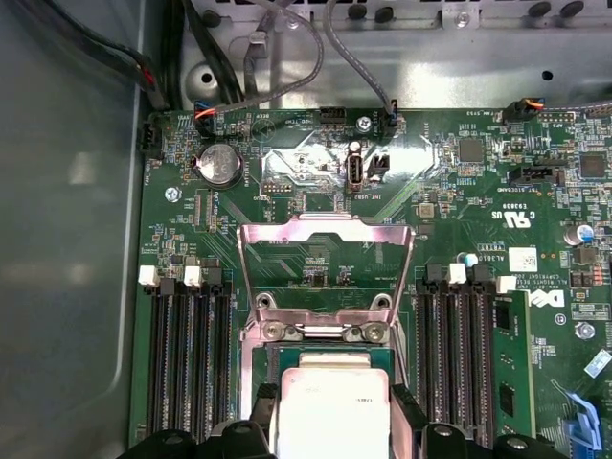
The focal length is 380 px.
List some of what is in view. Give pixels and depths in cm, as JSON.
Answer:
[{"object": "cpu cover", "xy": [326, 227], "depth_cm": 12.9}]

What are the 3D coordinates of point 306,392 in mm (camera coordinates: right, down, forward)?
(0, 63, 144)

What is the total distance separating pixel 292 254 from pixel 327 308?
3.0cm

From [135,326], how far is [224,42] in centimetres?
16.0

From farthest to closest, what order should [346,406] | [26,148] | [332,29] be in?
[332,29] → [346,406] → [26,148]

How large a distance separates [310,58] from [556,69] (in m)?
0.13

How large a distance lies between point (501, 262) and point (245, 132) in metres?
0.14

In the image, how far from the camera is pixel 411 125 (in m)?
0.19

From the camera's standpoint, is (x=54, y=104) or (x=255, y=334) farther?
(x=255, y=334)

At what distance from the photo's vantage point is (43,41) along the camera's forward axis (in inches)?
4.91

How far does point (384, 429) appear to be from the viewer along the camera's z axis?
0.14 metres

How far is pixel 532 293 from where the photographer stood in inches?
6.95

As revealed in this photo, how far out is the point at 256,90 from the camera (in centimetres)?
21.1

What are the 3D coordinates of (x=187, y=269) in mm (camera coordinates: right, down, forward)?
(-52, 18, 166)

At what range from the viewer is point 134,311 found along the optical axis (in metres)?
0.18

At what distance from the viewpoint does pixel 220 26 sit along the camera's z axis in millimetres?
216

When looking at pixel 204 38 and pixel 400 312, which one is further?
pixel 204 38

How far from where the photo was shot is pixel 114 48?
0.495 ft
